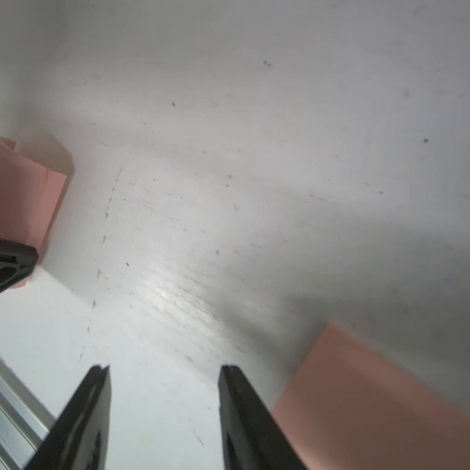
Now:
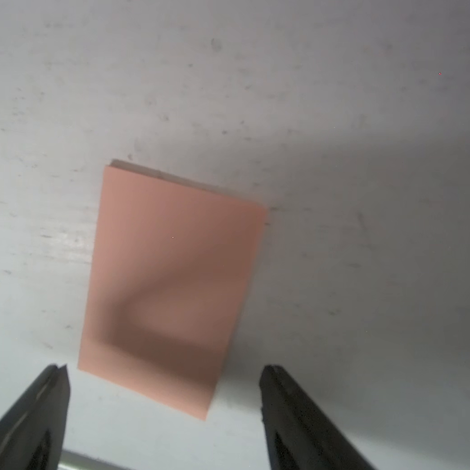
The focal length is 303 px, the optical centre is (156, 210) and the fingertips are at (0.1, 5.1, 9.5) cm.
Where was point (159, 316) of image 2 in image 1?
out of view
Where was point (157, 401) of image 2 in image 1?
out of view
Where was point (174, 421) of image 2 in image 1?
out of view
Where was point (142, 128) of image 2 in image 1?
[375, 308]
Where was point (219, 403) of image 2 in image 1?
out of view
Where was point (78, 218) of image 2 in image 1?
[277, 349]
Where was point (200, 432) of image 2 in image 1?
out of view
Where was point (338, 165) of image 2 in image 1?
out of view
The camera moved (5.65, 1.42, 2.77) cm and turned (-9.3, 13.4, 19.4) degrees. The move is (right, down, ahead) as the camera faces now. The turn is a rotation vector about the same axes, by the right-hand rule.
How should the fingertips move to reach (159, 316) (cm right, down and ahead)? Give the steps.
In image 1: out of view, so can't triangulate
Estimated depth ≈ 10.8 cm
Right of the camera ≈ 0.1 cm
Down from the camera ≈ 3.5 cm
Offset = (right, down, depth) − fingertips = (0.1, 3.5, 10.8) − (0.1, 5.1, 9.5) = (0.0, -1.6, 1.3) cm
Between the fingers? no
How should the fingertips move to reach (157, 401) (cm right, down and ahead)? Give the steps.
In image 1: out of view, so can't triangulate
Estimated depth ≈ 11.7 cm
Right of the camera ≈ 0.1 cm
Down from the camera ≈ 6.9 cm
Offset = (right, down, depth) − fingertips = (0.1, 6.9, 11.7) − (0.1, 5.1, 9.5) = (0.0, 1.8, 2.2) cm
Between the fingers? no
